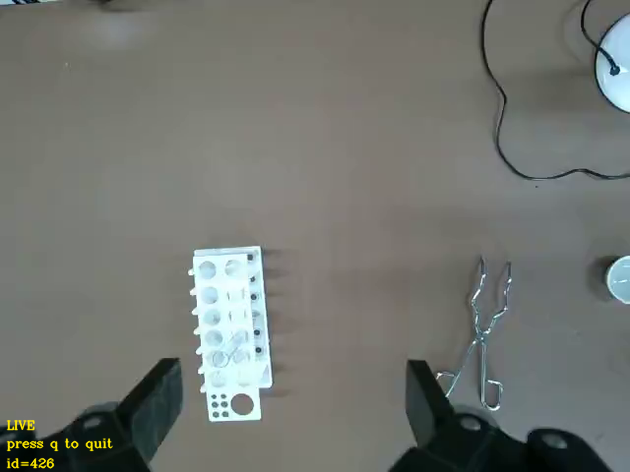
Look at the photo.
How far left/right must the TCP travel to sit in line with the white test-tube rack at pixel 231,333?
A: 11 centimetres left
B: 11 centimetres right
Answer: A
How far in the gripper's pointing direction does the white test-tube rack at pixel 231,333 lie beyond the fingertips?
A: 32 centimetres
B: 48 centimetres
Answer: A
